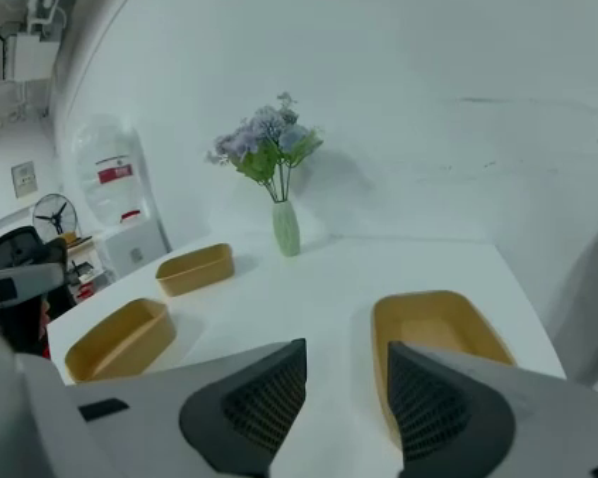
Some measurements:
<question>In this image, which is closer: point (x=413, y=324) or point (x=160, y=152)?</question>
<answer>point (x=413, y=324)</answer>
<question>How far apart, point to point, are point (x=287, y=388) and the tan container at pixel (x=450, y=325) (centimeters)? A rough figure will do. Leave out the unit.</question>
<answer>22</answer>
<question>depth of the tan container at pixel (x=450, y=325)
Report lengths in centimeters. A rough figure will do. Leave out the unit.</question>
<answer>21</answer>
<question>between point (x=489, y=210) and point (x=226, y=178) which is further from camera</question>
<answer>point (x=226, y=178)</answer>
